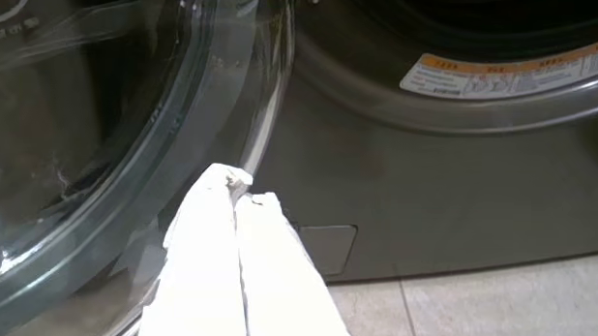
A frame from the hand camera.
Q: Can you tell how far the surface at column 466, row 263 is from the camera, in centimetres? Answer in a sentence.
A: The surface at column 466, row 263 is at a depth of 87.4 centimetres.
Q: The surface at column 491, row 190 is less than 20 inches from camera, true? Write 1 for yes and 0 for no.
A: 0
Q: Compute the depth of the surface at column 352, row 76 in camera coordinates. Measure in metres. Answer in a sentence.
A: Relative to the camera, the surface at column 352, row 76 sits at a depth of 0.615 metres.
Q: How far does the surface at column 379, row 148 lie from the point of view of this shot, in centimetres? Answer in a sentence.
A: The surface at column 379, row 148 sits 66.3 centimetres from the camera.
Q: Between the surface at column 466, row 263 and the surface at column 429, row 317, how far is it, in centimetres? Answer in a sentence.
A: In the real scene, the surface at column 429, row 317 and the surface at column 466, row 263 are separated by 8.7 centimetres, point to point.
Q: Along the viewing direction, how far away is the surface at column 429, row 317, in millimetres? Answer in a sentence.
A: The distance from the camera to the surface at column 429, row 317 is 854 millimetres.
